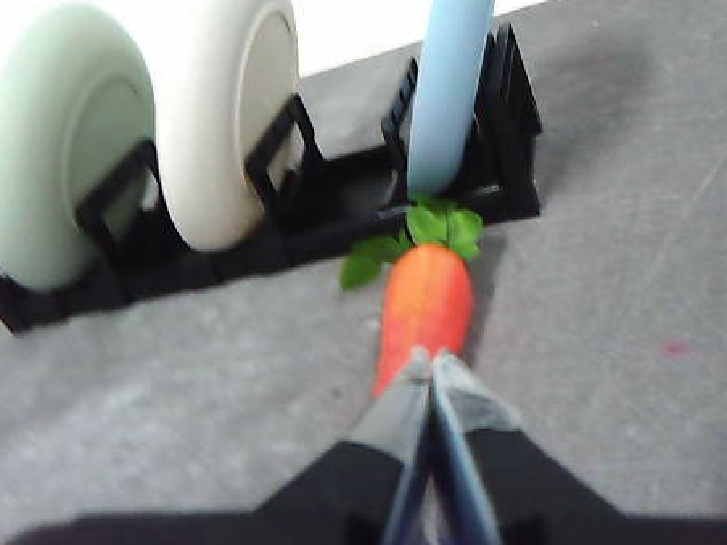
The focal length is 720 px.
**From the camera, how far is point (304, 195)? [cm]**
51.6cm.

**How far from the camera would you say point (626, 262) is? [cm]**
34.4cm.

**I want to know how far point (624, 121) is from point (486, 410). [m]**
0.395m.

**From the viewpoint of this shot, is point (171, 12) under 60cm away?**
Yes.

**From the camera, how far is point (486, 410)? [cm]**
10.8cm.

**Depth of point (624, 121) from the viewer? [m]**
0.453m.

